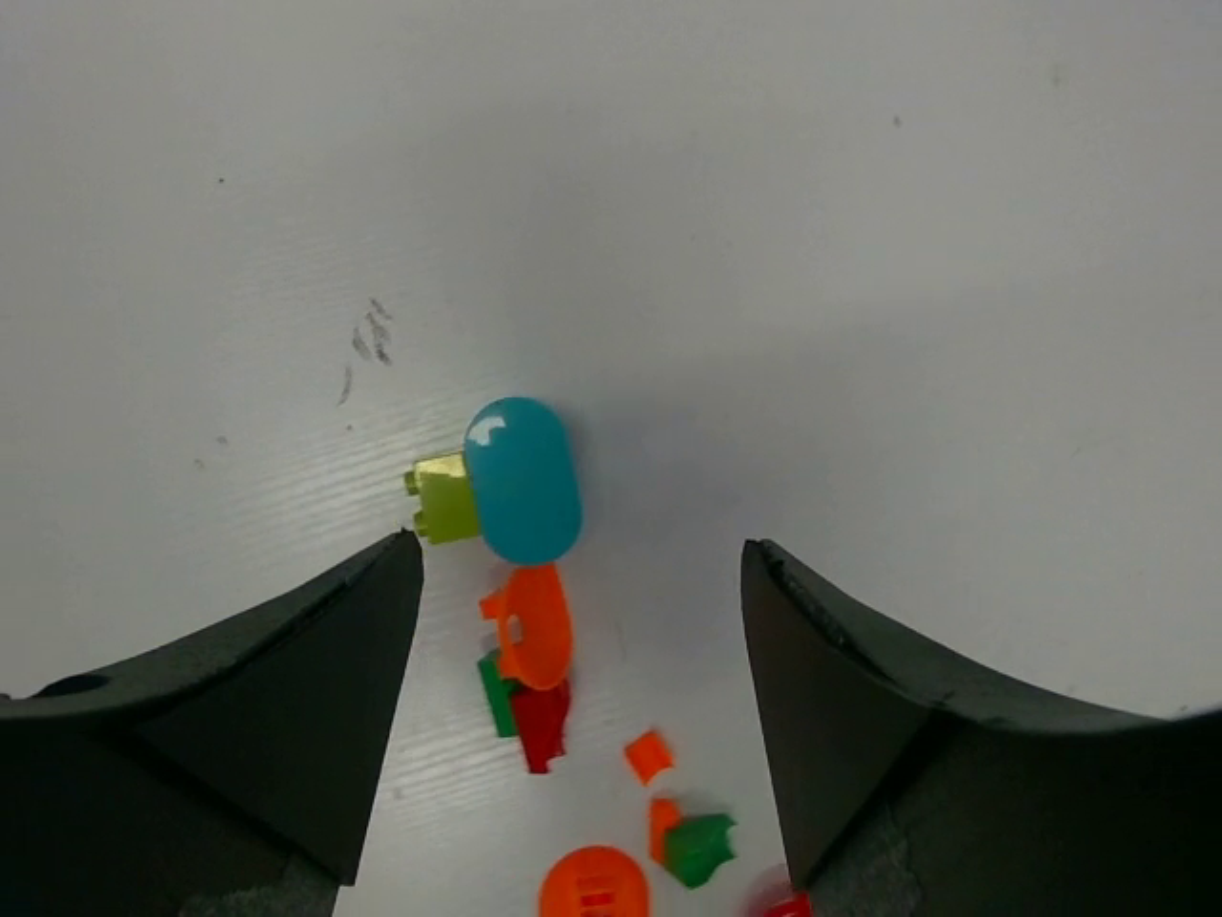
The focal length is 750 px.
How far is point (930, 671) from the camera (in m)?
0.084
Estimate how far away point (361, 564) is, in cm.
12.4
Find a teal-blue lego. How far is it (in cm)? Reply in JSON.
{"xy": [516, 447], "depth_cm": 27.6}
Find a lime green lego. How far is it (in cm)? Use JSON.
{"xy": [440, 478], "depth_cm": 27.4}
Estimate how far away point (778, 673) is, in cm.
12.3
